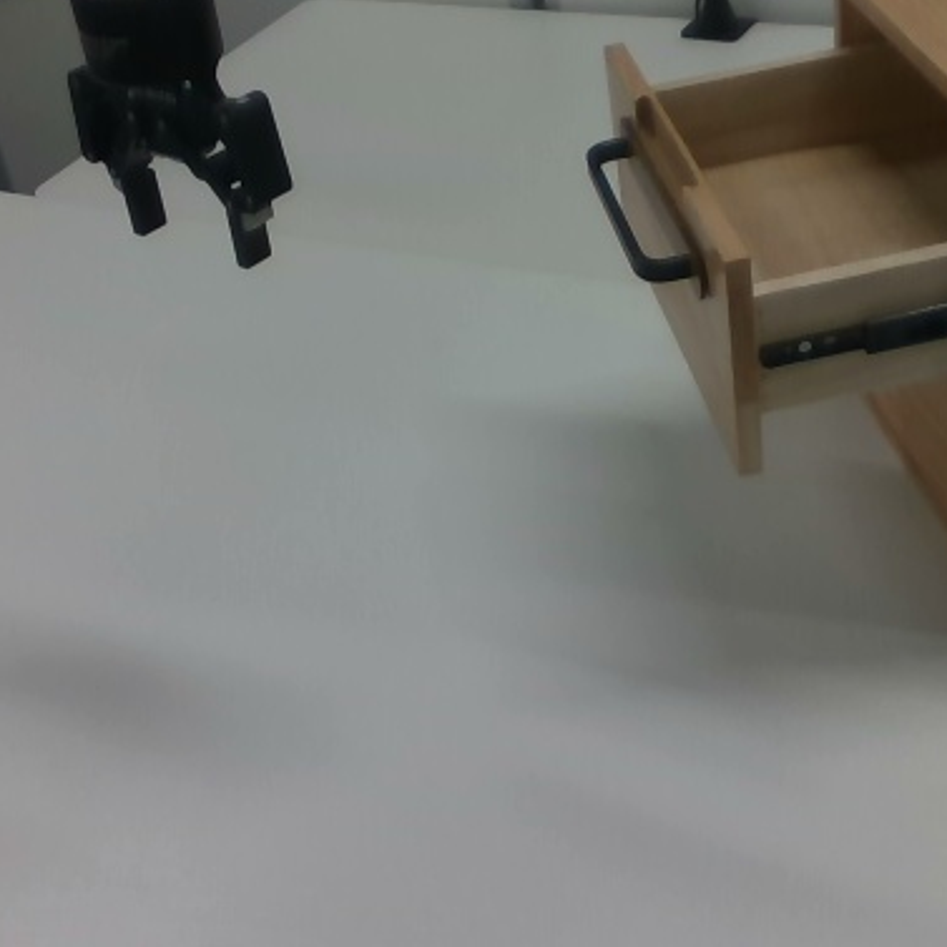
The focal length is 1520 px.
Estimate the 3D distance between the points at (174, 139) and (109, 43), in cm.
6.4
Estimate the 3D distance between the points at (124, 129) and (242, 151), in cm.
9.3
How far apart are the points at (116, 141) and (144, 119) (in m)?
0.030
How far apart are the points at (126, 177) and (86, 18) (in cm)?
12.6
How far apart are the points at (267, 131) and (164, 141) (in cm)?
6.2
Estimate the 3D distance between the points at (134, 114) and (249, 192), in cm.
8.5
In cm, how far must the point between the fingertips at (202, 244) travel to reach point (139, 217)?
4.6
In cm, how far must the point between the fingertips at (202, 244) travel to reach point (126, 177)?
6.1
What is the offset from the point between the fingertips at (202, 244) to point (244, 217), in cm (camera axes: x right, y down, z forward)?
3.4, -1.2, -5.2
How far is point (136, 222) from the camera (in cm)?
92.4
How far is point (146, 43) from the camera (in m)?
0.809
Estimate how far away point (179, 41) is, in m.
0.815
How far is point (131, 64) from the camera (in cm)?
81.4
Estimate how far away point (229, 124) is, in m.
0.819
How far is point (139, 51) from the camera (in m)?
0.810
